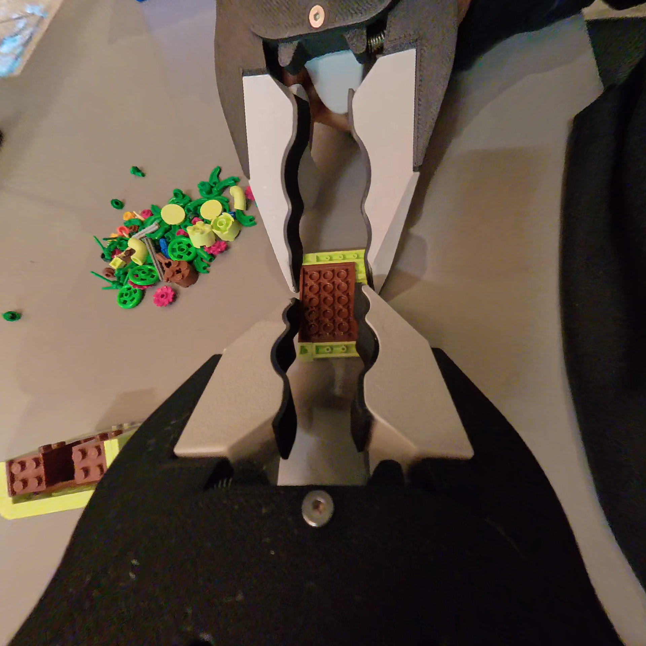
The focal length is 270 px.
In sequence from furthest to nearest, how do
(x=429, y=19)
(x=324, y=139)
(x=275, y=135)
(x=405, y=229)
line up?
1. (x=324, y=139)
2. (x=405, y=229)
3. (x=275, y=135)
4. (x=429, y=19)

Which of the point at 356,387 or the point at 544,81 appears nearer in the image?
the point at 356,387

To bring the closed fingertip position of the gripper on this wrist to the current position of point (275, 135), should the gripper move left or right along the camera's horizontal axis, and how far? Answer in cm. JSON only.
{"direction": "left", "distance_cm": 2.2}

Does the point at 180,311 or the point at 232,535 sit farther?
the point at 180,311

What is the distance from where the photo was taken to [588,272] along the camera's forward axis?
0.431 feet

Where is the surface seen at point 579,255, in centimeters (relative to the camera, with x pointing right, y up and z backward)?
(12.9, 3.4, -13.6)

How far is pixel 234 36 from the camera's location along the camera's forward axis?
11.3 centimetres

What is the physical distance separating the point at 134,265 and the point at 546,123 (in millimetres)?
288

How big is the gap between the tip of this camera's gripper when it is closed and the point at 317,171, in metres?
0.097

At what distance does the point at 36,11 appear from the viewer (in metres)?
0.344

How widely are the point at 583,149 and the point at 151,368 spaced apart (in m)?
0.284

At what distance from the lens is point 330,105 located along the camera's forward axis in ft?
0.465

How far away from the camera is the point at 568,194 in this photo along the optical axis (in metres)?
0.151

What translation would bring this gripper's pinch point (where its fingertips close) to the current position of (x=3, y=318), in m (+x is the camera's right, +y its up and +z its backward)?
(-0.246, -0.011, -0.056)

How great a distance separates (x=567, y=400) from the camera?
0.422 ft

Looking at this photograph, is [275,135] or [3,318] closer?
[275,135]

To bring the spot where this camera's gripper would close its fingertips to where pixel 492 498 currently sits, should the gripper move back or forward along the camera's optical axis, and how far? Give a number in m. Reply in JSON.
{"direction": "back", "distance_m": 0.097}

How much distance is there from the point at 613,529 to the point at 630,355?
0.070 meters

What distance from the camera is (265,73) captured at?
0.383 feet

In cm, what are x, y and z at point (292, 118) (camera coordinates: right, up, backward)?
(-1.3, 9.1, -12.0)

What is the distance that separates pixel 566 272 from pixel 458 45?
183mm

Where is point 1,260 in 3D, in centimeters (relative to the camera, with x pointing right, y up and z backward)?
(-27.2, 5.3, -22.9)

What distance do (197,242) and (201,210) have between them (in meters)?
0.029

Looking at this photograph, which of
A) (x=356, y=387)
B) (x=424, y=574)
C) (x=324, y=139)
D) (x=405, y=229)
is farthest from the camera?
(x=324, y=139)

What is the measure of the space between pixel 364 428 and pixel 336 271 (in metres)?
0.101

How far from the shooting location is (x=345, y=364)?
15.3 cm

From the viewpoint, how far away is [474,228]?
0.161m
